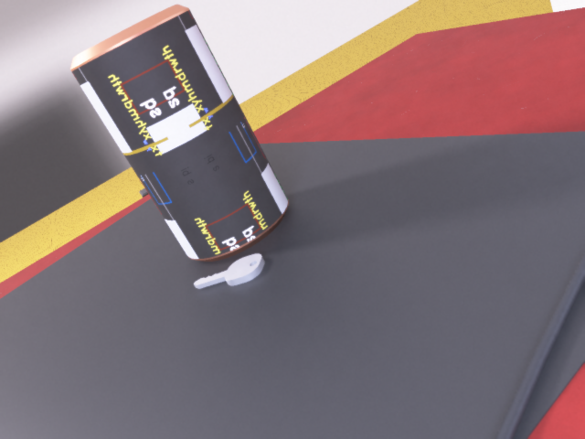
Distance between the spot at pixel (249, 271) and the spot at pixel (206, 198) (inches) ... 1.7 inches
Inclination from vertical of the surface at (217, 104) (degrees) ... 0°
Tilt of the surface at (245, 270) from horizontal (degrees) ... 2°
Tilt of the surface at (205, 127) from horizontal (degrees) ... 90°
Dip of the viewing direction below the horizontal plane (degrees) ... 22°
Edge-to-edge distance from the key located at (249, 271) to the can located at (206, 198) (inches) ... 0.4 inches
